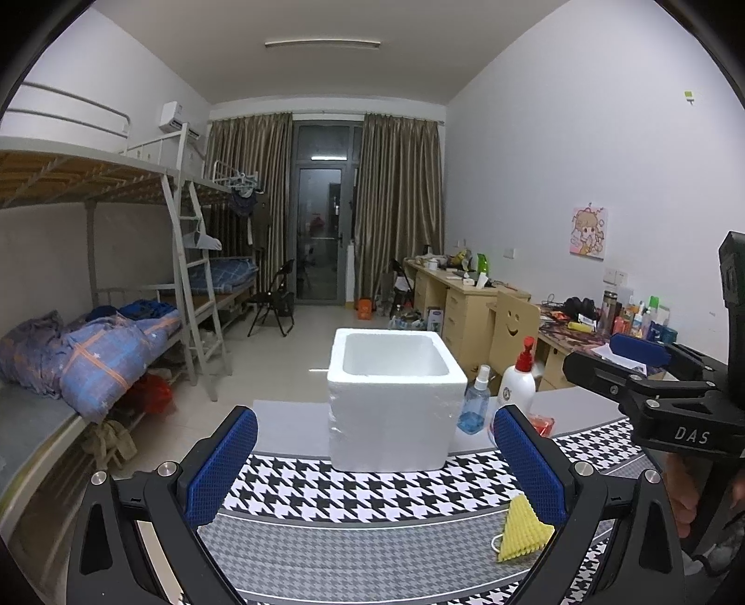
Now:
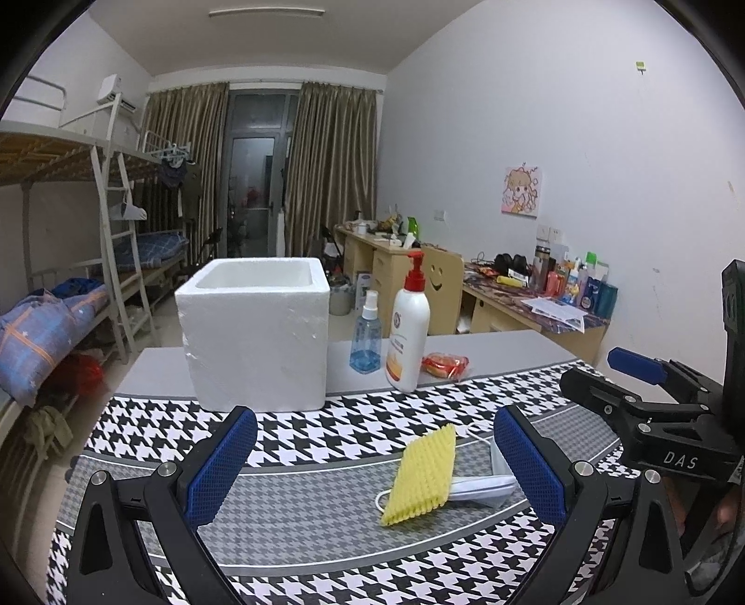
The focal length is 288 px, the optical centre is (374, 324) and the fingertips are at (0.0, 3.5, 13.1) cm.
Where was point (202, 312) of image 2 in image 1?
[354, 396]
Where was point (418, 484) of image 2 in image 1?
[528, 530]
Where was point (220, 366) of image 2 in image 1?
[362, 437]
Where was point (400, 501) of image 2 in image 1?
[513, 543]
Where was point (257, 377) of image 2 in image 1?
[392, 445]
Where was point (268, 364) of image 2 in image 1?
[406, 436]
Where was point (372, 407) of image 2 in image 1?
[481, 465]
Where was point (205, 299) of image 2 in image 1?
[359, 386]
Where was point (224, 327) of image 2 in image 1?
[373, 407]
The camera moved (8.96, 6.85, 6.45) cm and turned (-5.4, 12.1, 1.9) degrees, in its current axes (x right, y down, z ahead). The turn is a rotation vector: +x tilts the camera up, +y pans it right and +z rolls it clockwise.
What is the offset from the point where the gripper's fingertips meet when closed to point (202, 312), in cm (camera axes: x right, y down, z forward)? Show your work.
Match in image 1: (354, 396)
Lens distortion: too large to triangulate
Estimated depth: about 26.0 cm
Right of the camera: about -17.9 cm
Down from the camera: about -1.2 cm
Offset = (right, down, depth) - fingertips = (-17.9, -1.2, 26.0) - (0.0, 3.5, 13.1) = (-17.9, -4.7, 12.9) cm
Between the fingers? no
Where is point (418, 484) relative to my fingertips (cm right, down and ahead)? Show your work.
Match in image 1: (528, 530)
Lens distortion: too large to triangulate
Estimated depth: about 21.2 cm
Right of the camera: about 3.7 cm
Down from the camera: about 13.4 cm
Offset = (right, down, depth) - fingertips = (3.7, 13.4, 21.2) - (0.0, 3.5, 13.1) = (3.7, 9.9, 8.1) cm
Between the fingers? no
